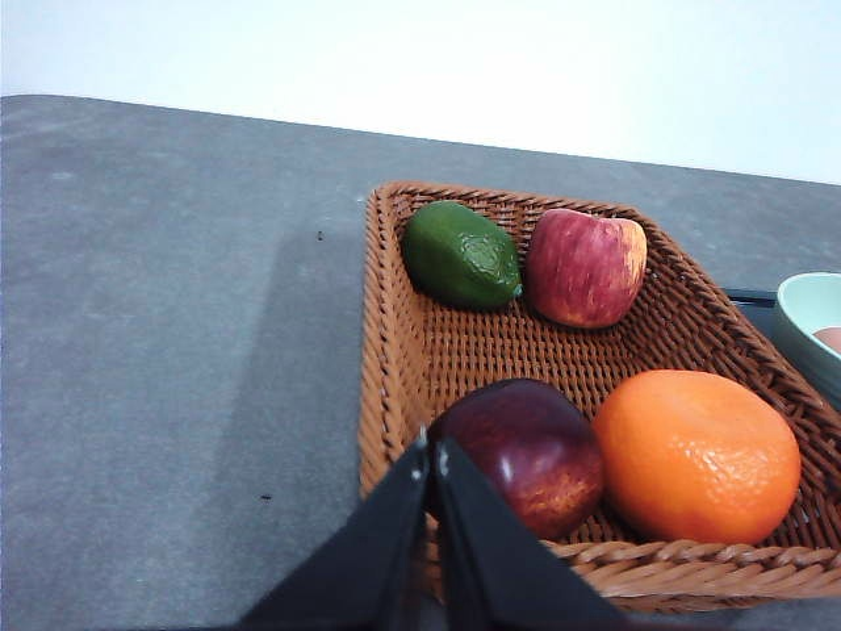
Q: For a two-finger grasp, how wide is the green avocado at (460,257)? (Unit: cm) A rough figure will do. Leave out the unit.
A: 6
